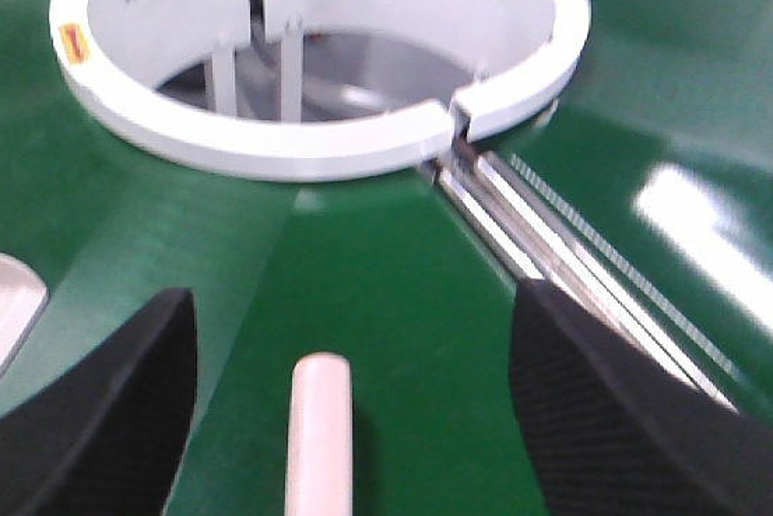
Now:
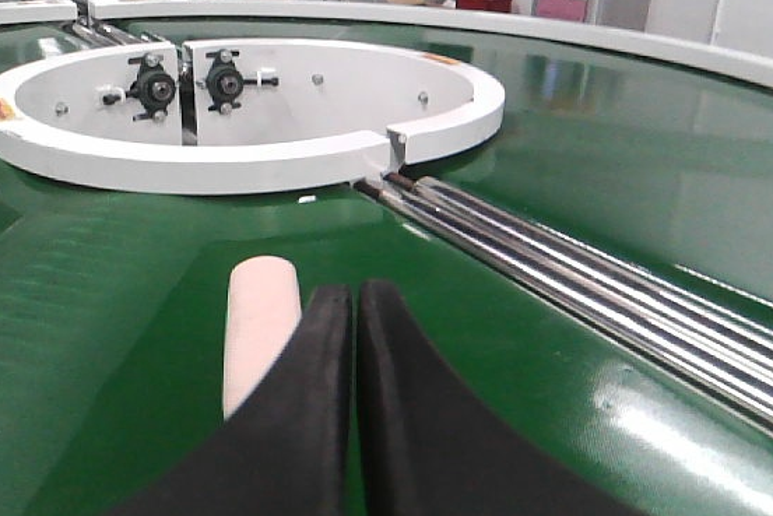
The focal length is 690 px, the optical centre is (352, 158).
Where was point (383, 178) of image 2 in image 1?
[445, 153]
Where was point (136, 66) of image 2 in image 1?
out of view
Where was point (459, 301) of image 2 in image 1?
[495, 357]
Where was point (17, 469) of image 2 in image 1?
out of view
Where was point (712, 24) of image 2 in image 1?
out of view
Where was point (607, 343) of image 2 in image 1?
hidden
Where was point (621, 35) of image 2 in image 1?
out of view
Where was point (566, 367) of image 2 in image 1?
hidden
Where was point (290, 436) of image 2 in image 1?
on the gripper
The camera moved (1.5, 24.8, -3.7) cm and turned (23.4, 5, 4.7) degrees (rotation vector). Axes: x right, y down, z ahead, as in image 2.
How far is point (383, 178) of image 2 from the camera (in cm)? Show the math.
Same point in image 1: (445, 153)
Lens distortion: small
Corrected for the turn = (445, 153) rotated by (-23.4, -5, -4.7) degrees = (400, 443)
Parallax in y = 443 - 178 = 265 px
Pixels from centre = 443 - 158 = 285 px
Depth = (focal length * move down - pixels from centre * move ahead) / parallax = (690 * 24.8 - 285 * (-3.7)) / 265 = (17112 - (-1054.5)) / 265 = 18166.5 / 265 = 68.6 cm
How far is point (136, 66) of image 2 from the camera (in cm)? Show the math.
Same point in image 1: out of view, so can't triangulate
Estimated depth: about 102.6 cm
